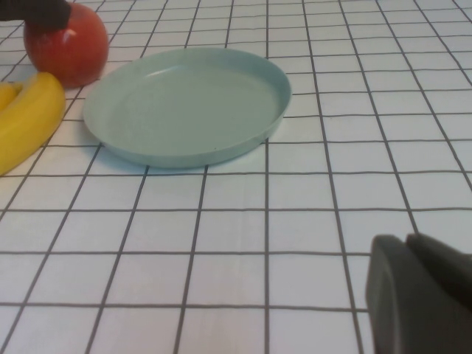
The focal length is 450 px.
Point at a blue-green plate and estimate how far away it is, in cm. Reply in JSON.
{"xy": [184, 103], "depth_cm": 42.5}
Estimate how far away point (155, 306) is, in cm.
26.0
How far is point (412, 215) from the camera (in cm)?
30.4
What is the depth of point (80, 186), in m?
0.346
